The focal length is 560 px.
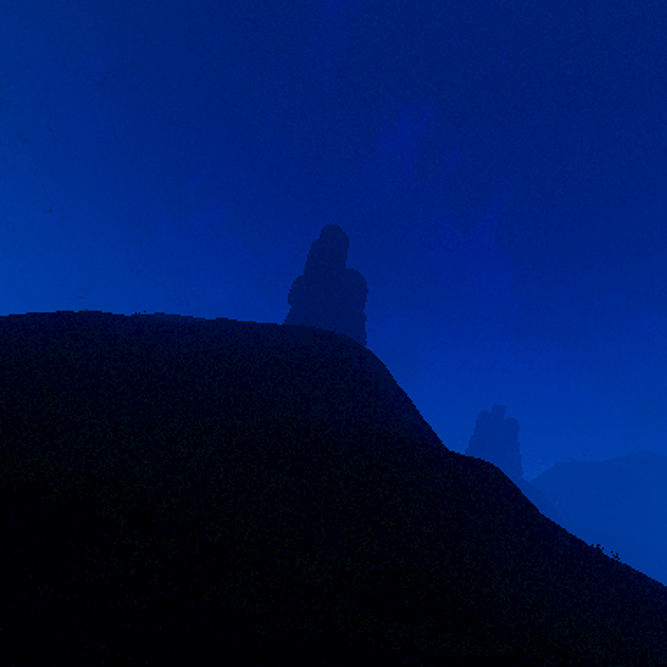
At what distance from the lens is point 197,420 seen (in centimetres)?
2715

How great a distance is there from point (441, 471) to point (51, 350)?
22574 millimetres

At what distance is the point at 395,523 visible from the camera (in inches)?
836

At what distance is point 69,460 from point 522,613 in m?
17.9

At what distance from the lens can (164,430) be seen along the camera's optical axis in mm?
25790

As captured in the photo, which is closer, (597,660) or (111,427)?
(597,660)

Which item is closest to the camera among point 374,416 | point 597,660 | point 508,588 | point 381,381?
point 597,660

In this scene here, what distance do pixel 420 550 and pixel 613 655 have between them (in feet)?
25.3

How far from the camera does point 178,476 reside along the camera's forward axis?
2086cm

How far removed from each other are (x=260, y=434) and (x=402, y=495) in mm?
7680

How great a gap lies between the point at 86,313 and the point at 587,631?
39.2 metres

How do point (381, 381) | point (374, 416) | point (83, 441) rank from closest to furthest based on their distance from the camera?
1. point (83, 441)
2. point (374, 416)
3. point (381, 381)

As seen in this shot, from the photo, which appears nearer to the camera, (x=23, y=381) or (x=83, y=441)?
(x=83, y=441)

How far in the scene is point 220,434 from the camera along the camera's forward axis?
2560 cm

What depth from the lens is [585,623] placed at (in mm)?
21852

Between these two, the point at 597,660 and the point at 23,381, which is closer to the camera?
the point at 597,660

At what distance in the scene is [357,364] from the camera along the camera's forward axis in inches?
1781

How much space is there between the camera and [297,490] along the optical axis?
21.5 metres

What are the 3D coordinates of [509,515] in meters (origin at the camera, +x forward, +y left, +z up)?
(27.84, -9.27, -9.54)

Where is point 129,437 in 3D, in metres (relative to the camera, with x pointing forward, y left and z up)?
(24.51, 8.71, -4.60)

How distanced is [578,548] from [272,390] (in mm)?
20134

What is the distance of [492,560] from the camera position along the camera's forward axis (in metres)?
24.4

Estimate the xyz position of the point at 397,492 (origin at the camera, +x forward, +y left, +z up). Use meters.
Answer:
(23.25, -2.77, -6.85)
